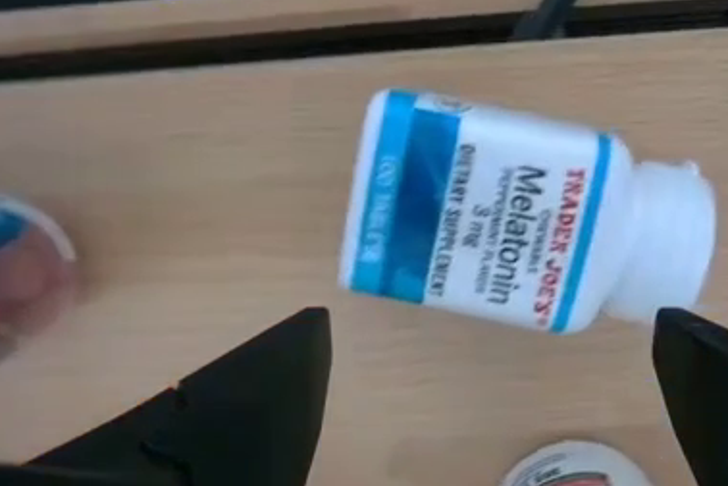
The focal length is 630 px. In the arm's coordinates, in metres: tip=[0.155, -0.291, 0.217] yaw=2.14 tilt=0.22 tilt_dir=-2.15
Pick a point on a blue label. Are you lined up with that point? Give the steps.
Blue label: pixel (524, 236)
Where the gripper would land: (499, 283)
Offset right in the picture ≈ 0.006 m
Offset up in the picture ≈ 0.011 m
Picture right, in the arm's axes = (cos(yaw), sin(yaw)) = (cos(2.14), sin(2.14)) = (-0.539, 0.842)
Picture up, in the arm's axes = (-sin(yaw), cos(yaw)) = (-0.842, -0.539)
Move = offset right × picture right + offset up × picture up = 0.006 × (-0.539, 0.842) + 0.011 × (-0.842, -0.539) = (-0.012, -0.001) m
Target = tip + move = (0.155, -0.291) + (-0.012, -0.001) = (0.143, -0.292) m
Length of the move = √((-0.012)² + (-0.001)²) = 0.012 m
Lined up (within 0.02 m)? 0.012 < 0.02, so yes
